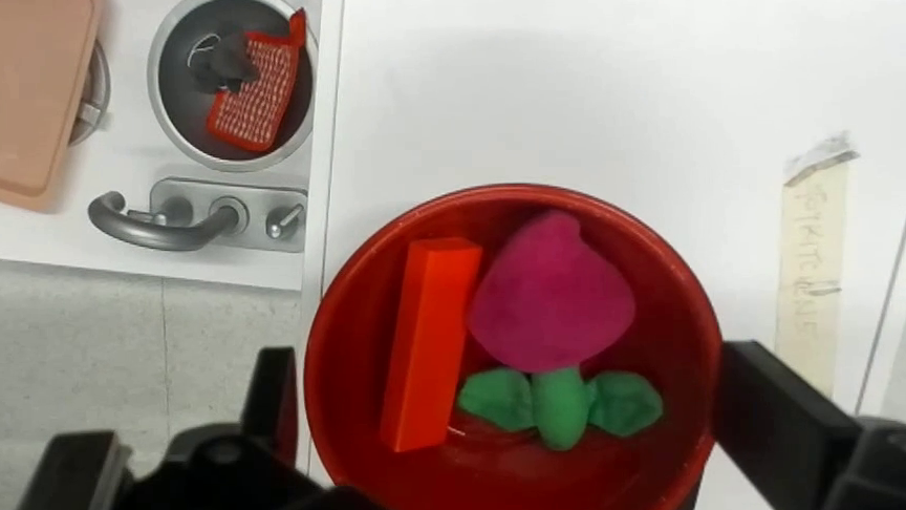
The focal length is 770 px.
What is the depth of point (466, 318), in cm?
32.1
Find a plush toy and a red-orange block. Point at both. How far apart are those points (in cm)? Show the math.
Plush toy: pixel (553, 318), depth ~ 30.3 cm
Red-orange block: pixel (428, 345), depth ~ 31.8 cm
Difference in the image plane ~ 4.9 cm
Depth difference = 31.8 - 30.3 = 1.5 cm
Straight-line distance = sqrt(difference in the image plane**2 + depth difference**2) = sqrt(4.9**2 + 1.5**2) = 5.1 cm
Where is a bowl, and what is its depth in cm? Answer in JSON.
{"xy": [539, 504], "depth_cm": 31.9}
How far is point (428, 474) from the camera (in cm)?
32.9
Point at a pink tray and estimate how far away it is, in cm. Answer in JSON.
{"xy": [3, 71], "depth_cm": 69.2}
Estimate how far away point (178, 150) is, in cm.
72.4
